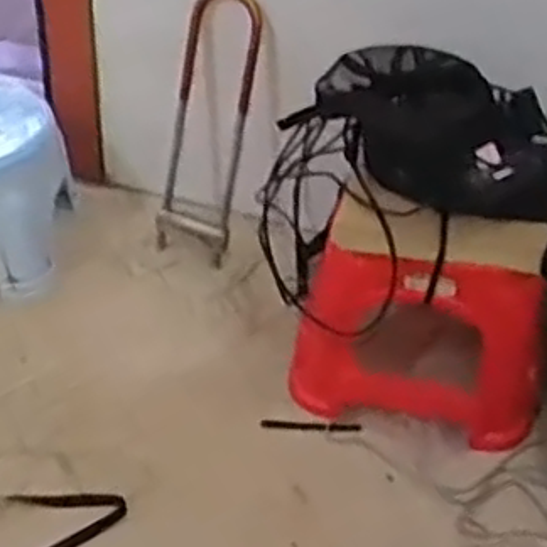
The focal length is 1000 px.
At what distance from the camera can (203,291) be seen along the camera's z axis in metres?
1.449

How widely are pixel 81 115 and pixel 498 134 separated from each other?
2.366 ft

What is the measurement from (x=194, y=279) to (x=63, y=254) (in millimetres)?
197

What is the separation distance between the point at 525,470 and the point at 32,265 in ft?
2.419

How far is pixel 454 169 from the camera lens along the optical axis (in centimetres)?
119.3

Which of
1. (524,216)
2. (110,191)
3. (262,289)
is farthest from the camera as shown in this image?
(110,191)

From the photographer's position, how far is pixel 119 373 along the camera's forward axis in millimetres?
1328

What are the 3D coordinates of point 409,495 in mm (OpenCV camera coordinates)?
(166, 269, 1242)

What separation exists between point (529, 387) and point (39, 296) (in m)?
0.694

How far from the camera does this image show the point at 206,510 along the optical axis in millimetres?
1197

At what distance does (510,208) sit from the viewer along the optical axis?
1.201 meters

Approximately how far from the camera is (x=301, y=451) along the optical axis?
4.164ft

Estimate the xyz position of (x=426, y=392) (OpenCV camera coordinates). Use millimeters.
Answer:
(193, 149, 1273)

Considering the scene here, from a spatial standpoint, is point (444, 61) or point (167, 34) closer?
point (444, 61)

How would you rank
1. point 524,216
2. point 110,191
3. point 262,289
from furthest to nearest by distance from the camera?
point 110,191 → point 262,289 → point 524,216

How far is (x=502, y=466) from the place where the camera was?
51.62 inches

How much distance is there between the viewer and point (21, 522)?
3.889ft

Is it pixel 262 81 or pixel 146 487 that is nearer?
pixel 146 487

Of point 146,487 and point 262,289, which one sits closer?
point 146,487

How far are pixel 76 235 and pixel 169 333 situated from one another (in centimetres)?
25.6

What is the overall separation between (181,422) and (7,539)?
23.8 cm

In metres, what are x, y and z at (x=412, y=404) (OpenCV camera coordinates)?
(0.177, 0.165, 1.284)

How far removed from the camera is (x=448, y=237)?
1.185m
